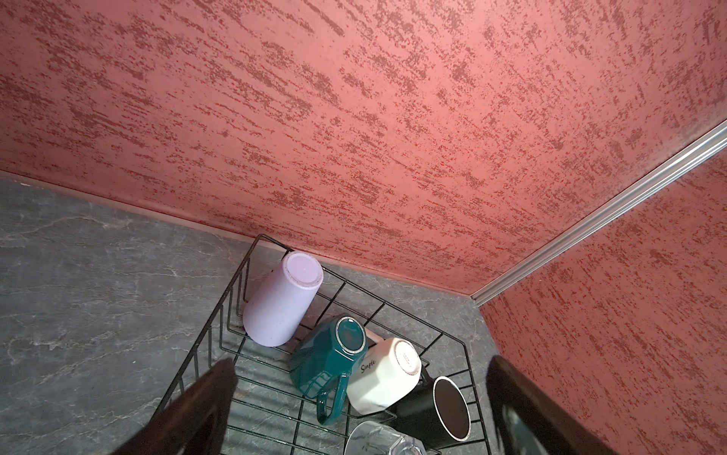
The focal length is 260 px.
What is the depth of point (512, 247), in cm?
75.7
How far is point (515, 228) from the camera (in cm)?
69.0
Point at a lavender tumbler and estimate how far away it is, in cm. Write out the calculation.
Position in the image: (276, 308)
Opposite edges: (254, 341), (314, 257)
Size in pixels = √((314 - 254)² + (341 - 257)²) = 103 px
Actual size ≈ 14.4 cm
Depth = focal length · actual size / size in pixels = 260 · 14.4 / 103 = 36.3 cm
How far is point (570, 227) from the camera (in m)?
0.74
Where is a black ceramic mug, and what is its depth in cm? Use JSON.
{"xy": [432, 413], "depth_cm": 36.9}
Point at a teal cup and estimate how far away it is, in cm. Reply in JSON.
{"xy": [329, 353], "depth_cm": 32.7}
